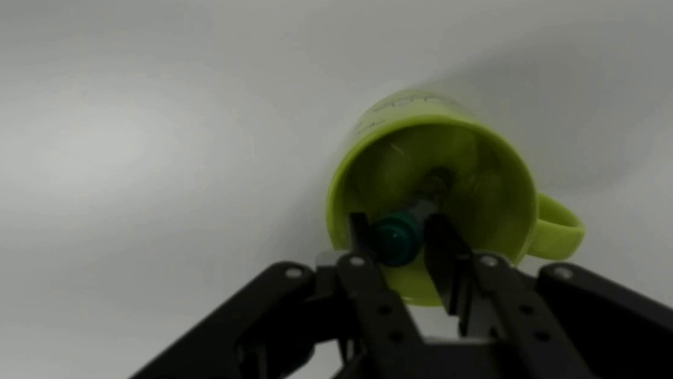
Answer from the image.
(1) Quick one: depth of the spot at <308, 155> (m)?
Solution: 0.272 metres.
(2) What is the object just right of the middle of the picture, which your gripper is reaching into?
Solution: a yellow-green mug
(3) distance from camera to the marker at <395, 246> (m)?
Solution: That's 0.168 metres.
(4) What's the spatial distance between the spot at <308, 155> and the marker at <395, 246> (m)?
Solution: My estimate is 0.119 metres.
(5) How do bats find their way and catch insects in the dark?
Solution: Many bats use echolocation, making high-pitched calls and listening for the echoes.
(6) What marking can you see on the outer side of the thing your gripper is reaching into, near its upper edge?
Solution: faint, thin dark lines
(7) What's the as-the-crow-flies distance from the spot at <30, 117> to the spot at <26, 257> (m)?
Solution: It comes to 0.108 metres.
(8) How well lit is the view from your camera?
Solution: rather dim, with a soft bright patch on the left
